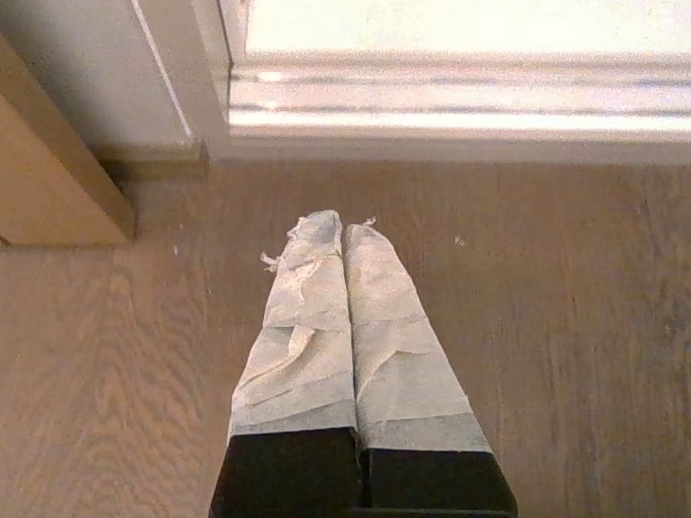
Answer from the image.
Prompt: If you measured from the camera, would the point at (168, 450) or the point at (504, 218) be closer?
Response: the point at (168, 450)

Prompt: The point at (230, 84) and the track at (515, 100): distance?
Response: about 36 cm

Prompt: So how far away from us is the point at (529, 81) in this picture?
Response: about 77 cm

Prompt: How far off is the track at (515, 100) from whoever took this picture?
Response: about 76 cm

